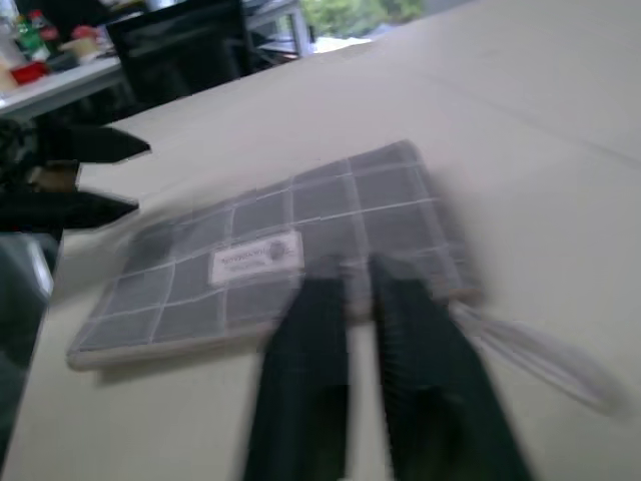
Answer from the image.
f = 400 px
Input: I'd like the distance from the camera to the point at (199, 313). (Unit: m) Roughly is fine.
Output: The depth is 0.21 meters.
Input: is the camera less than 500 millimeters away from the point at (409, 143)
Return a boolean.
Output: True
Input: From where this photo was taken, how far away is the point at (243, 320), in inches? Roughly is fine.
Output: 8 inches, roughly.
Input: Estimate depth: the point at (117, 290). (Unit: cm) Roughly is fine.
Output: The point at (117, 290) sits about 25 centimeters away.
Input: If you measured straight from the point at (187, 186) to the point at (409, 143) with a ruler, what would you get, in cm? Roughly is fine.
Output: About 22 centimeters, straight-line.
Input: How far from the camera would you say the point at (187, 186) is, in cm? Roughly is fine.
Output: Looks like 39 centimeters.
